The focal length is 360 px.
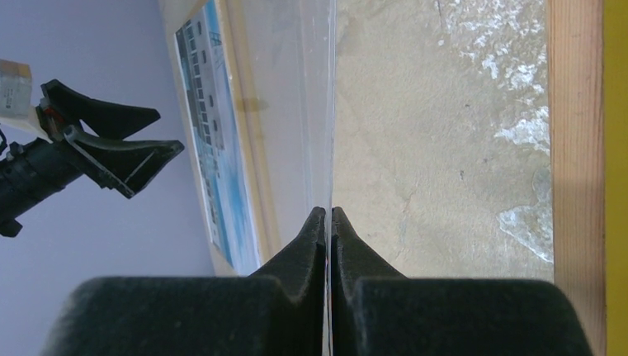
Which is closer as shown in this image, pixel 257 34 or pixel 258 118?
pixel 257 34

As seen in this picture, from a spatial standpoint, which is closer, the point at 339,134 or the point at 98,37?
the point at 339,134

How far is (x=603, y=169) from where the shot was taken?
0.363ft

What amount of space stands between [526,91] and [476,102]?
0.072 ft

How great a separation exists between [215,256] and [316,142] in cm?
55.6

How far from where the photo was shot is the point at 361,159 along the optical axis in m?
0.23

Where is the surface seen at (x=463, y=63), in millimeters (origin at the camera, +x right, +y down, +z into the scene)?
(64, -49, 149)

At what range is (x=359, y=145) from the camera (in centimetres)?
22.9

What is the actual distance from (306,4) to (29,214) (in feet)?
2.36

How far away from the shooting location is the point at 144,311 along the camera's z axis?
0.108 ft

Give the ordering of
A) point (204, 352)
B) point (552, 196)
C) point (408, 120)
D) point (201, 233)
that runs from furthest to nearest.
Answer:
point (201, 233), point (408, 120), point (552, 196), point (204, 352)

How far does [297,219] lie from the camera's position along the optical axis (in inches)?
13.48

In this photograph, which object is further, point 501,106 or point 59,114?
point 59,114

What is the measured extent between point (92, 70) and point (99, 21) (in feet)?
0.34

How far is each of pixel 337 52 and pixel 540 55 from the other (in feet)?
0.43

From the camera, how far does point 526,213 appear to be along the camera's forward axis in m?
0.14

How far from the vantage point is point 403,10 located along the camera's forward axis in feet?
0.57

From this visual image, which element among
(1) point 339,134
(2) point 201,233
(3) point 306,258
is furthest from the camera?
(2) point 201,233

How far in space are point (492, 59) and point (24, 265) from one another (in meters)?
0.86

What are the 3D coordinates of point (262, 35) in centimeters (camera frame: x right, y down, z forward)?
(-4.5, -12.7, 32.2)

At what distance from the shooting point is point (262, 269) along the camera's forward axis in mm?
83

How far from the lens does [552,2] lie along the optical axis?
11.4 centimetres

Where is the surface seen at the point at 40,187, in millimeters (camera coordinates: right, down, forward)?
(-291, 10, 393)
